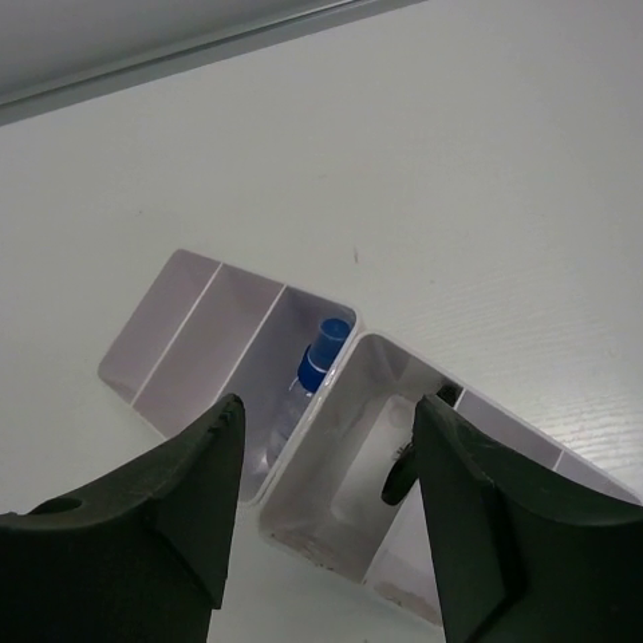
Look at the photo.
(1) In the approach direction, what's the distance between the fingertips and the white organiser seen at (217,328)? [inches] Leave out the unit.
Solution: 5.0
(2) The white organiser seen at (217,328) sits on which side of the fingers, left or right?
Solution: left
